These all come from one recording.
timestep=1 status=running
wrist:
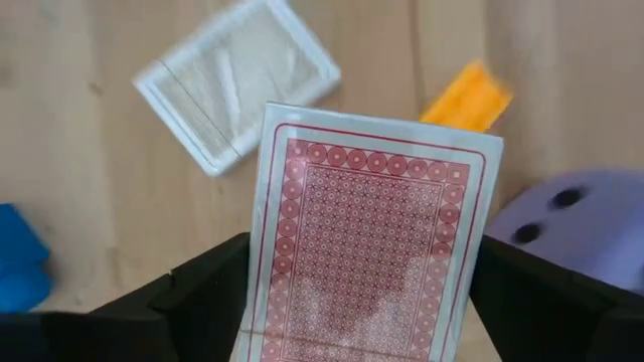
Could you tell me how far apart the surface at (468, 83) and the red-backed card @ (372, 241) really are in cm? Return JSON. {"result_cm": 13.1}
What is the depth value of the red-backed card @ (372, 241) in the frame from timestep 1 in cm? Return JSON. {"result_cm": 9.1}
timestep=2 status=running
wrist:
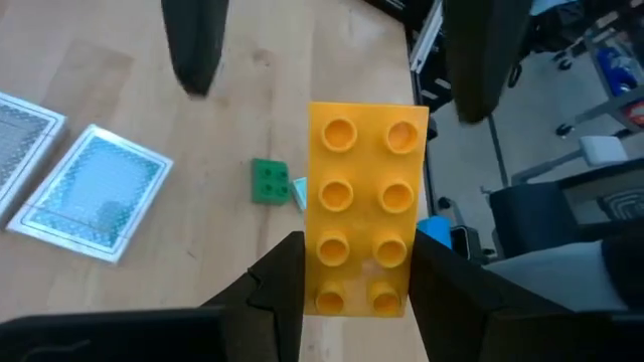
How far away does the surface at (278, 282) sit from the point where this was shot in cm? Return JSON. {"result_cm": 7.0}
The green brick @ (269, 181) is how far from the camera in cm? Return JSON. {"result_cm": 31.2}
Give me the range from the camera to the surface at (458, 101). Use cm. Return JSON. {"result_cm": 8.2}
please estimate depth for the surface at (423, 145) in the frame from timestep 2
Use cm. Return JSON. {"result_cm": 8.7}
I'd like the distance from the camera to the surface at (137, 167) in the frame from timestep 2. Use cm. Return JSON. {"result_cm": 25.5}
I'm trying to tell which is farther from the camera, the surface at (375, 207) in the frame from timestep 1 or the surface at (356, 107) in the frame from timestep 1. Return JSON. {"result": "surface at (356, 107) in the frame from timestep 1"}
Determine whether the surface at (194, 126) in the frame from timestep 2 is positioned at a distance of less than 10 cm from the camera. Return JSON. {"result": false}
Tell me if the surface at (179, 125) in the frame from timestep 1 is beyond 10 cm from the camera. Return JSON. {"result": true}
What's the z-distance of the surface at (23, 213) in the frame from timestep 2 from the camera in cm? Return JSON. {"result_cm": 20.8}
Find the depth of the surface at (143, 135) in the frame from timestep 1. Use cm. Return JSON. {"result_cm": 18.9}
